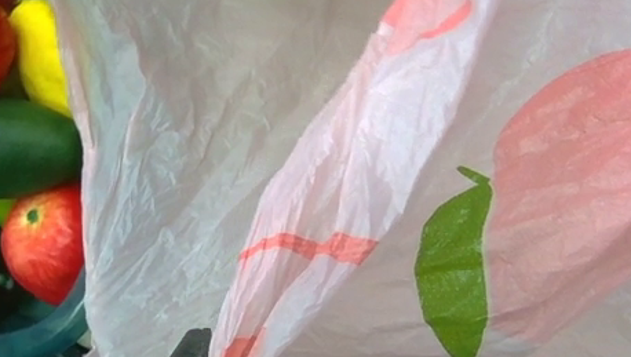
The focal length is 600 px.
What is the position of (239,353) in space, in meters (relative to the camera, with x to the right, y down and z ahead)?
(-0.013, 0.029, 0.098)

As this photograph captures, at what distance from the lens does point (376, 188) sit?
0.382 ft

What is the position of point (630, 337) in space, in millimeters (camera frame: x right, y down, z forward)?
(134, 69, 273)

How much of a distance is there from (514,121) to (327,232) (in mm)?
155

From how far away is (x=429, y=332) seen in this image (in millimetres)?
215

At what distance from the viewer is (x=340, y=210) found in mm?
115

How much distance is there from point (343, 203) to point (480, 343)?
0.415 feet

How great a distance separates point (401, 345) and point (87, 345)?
10.03 inches

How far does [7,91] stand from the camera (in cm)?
33.4

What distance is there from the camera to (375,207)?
11.5cm

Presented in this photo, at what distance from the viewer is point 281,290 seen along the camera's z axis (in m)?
0.106

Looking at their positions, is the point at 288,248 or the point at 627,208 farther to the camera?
the point at 627,208

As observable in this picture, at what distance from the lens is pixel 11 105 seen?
1.029 ft

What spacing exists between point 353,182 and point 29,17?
0.956 feet

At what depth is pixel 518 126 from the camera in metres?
0.245

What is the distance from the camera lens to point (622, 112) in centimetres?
24.9

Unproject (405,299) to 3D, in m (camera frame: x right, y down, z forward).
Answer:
(0.031, 0.043, 0.216)

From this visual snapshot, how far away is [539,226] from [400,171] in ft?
0.411

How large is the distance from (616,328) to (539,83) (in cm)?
11.2
